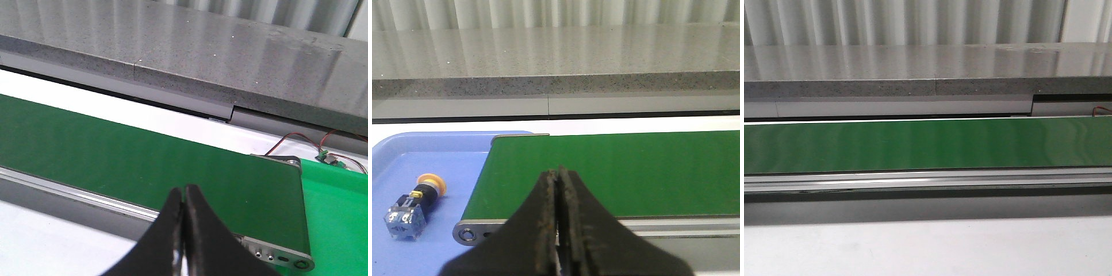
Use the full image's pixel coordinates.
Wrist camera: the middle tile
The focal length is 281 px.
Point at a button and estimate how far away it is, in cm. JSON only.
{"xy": [415, 201], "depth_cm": 32.5}
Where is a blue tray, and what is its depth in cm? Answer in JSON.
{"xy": [440, 161], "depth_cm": 45.5}
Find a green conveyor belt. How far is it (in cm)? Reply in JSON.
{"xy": [613, 172], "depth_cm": 30.6}
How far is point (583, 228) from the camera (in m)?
0.07
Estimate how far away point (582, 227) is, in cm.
7.3
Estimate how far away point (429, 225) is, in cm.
33.9
